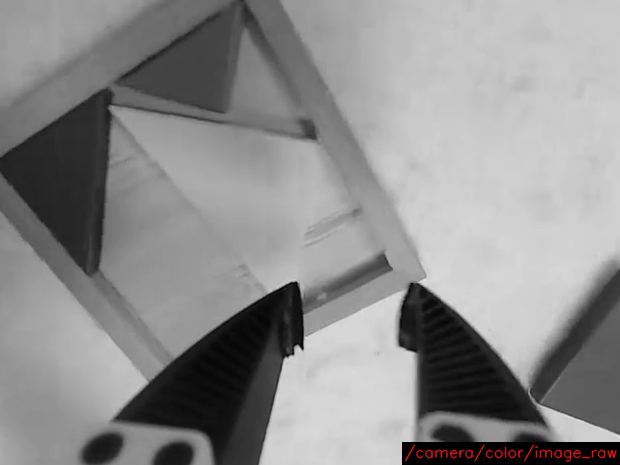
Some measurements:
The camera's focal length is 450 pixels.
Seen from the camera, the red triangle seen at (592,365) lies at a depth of 0.18m.
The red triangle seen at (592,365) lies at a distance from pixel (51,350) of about 0.23m.
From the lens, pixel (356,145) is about 0.16m away.
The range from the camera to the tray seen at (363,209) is 0.17m.
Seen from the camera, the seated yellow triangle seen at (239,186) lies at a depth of 0.17m.
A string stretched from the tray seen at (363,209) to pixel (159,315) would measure 0.09m.
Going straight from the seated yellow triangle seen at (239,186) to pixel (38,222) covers 0.08m.
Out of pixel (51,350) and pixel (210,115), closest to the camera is pixel (210,115).
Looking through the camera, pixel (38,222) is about 0.17m away.
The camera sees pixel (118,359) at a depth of 0.19m.
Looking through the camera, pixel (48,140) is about 0.16m away.
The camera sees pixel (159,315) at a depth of 0.19m.
